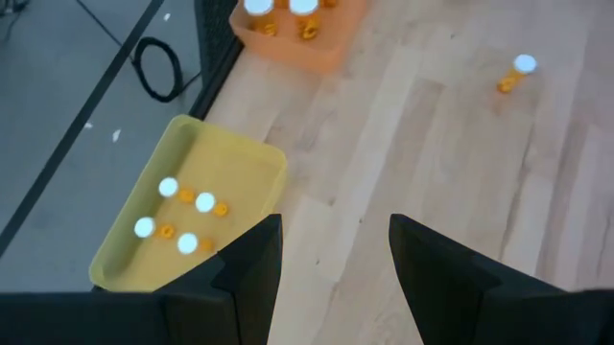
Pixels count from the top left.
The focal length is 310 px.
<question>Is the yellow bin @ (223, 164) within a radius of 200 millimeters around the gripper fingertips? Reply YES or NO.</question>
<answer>NO</answer>
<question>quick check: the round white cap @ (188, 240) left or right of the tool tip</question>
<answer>left</answer>
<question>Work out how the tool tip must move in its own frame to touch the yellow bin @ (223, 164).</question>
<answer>left: 148 millimeters / down: 96 millimeters / forward: 372 millimeters</answer>
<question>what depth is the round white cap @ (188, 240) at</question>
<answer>399 millimeters</answer>
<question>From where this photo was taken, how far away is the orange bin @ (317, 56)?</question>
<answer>475 millimeters</answer>
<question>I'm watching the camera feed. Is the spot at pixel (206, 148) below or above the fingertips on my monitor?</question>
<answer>above</answer>
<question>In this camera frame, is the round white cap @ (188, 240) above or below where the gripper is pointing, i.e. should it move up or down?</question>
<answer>down</answer>
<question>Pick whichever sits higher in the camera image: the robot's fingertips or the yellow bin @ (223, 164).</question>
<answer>the yellow bin @ (223, 164)</answer>
